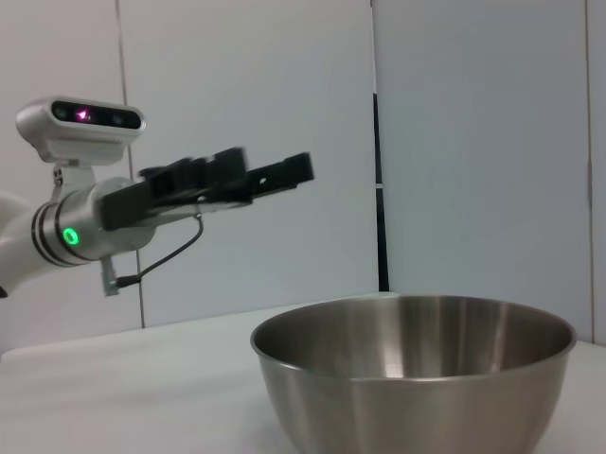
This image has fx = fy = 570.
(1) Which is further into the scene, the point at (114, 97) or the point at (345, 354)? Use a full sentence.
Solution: Comparing the point at (114, 97) with the point at (345, 354), the object at greater depth is the point at (114, 97).
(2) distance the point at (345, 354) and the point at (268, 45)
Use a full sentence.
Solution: The distance from the point at (345, 354) to the point at (268, 45) is 56.5 centimetres.
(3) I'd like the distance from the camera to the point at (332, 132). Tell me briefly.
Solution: The depth of the point at (332, 132) is 95.7 centimetres.
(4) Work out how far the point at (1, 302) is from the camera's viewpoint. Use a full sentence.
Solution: The z-distance from the camera to the point at (1, 302) is 74.7 centimetres.
